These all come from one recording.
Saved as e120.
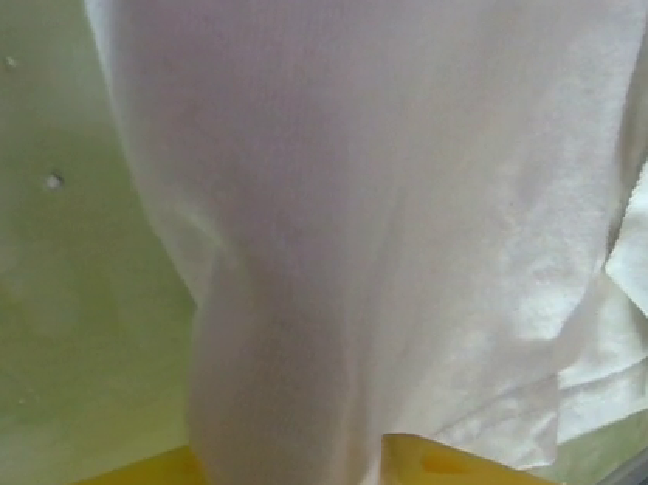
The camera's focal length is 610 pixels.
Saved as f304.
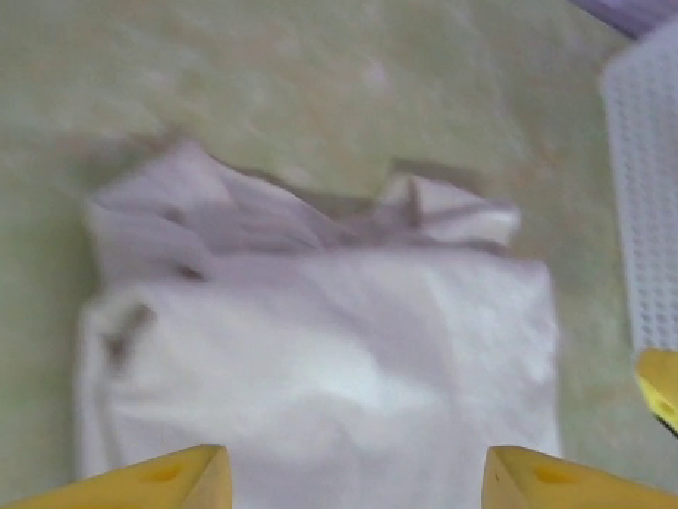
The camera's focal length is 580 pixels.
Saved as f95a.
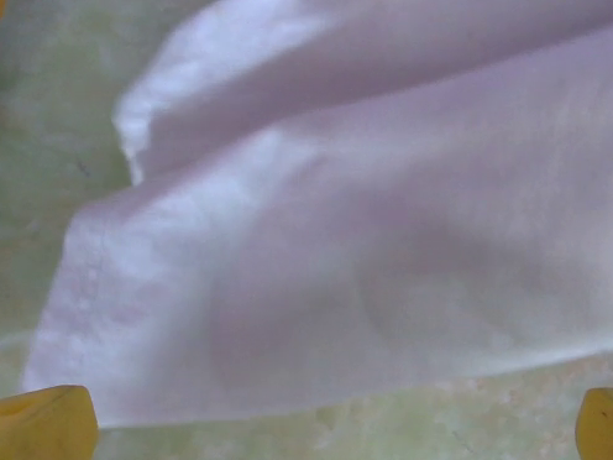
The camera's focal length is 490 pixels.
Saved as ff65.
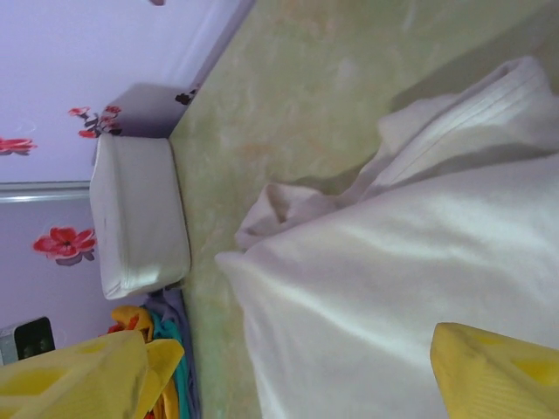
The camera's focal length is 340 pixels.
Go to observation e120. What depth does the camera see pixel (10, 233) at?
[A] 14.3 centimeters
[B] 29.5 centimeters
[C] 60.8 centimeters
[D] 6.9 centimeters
D

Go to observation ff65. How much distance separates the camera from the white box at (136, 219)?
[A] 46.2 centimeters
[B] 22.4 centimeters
A

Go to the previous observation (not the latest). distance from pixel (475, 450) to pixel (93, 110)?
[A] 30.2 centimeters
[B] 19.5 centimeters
A

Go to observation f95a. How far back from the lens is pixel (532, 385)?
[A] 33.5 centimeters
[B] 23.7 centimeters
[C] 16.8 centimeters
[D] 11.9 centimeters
A

